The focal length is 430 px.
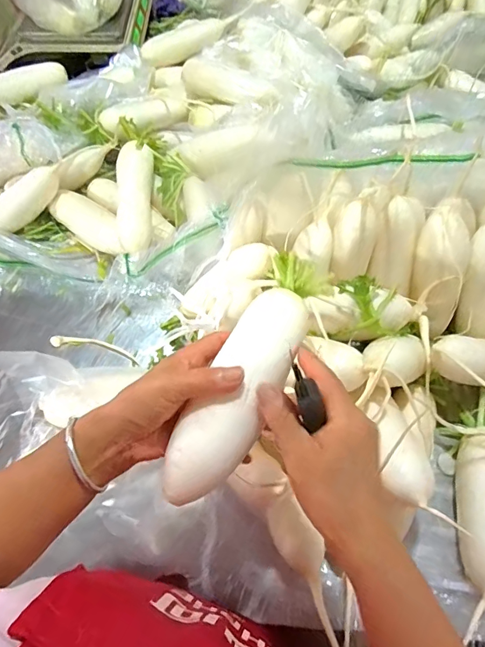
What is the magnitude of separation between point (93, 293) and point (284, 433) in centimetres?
47.2

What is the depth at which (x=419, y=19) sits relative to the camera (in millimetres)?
1095

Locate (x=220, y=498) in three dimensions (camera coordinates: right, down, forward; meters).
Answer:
(-0.026, 0.202, 0.489)

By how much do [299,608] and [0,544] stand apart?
1.061 feet

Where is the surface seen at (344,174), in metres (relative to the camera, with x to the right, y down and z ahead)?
(0.130, -0.191, 0.566)

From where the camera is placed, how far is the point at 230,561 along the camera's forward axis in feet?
1.504

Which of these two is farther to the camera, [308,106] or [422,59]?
[422,59]

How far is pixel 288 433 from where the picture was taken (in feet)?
0.916

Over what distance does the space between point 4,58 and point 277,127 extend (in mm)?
795

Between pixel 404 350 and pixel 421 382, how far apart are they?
70mm

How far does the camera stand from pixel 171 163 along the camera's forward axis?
72.4 centimetres

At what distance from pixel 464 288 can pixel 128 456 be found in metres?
0.488

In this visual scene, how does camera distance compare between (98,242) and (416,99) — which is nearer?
(98,242)

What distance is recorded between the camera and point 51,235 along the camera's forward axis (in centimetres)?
73.5

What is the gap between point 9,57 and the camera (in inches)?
39.47

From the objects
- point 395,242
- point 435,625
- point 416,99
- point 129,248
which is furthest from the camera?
point 416,99

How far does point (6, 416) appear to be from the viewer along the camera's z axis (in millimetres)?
516

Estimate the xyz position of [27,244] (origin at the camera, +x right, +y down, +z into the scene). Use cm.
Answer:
(-36.7, -13.4, 71.9)

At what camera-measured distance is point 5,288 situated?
685mm

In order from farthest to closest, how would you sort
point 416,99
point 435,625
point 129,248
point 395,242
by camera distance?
point 416,99
point 129,248
point 395,242
point 435,625

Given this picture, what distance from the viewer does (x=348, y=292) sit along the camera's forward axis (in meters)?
0.500

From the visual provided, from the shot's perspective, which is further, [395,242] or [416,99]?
[416,99]

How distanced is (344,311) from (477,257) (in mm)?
205
